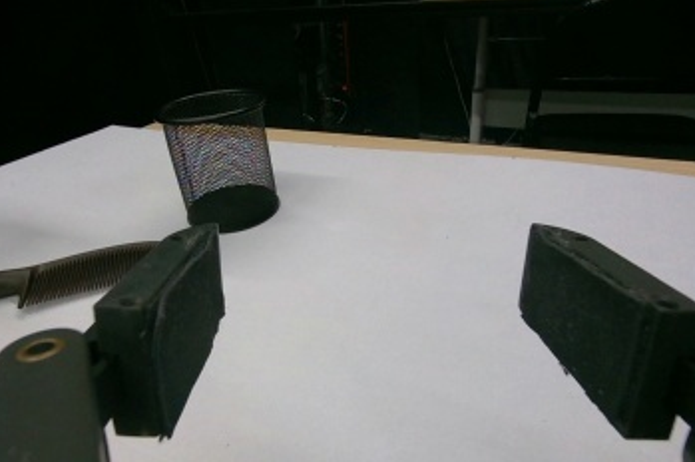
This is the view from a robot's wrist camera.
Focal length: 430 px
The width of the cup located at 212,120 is 7.3 cm.
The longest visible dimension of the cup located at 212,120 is 12.8 cm.
